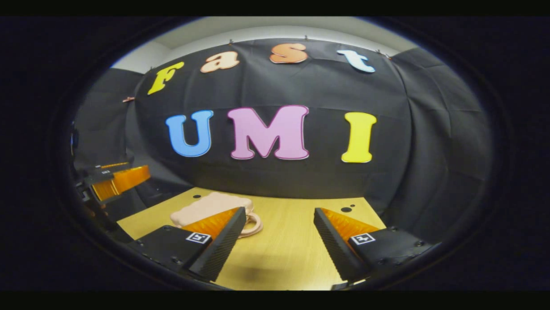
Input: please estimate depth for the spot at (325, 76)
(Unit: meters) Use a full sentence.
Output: Measured from the camera, the spot at (325, 76) is 0.470 m away.
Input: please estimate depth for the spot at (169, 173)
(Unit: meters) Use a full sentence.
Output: Measured from the camera, the spot at (169, 173) is 0.701 m away.
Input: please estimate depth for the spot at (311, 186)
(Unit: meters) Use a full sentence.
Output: Measured from the camera, the spot at (311, 186) is 0.651 m away.
